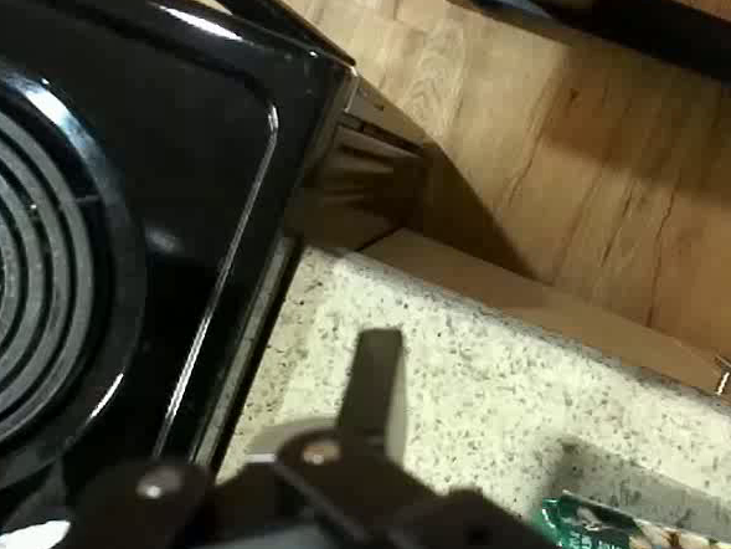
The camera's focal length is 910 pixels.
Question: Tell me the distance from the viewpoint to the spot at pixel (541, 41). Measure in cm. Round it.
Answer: 133 cm

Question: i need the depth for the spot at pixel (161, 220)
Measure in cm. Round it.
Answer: 47 cm

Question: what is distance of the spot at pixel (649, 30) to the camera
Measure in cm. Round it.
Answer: 124 cm

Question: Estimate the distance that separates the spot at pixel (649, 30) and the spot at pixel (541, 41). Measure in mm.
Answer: 164 mm

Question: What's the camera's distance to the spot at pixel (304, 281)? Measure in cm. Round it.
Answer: 52 cm

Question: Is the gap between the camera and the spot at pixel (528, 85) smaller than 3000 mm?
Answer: yes

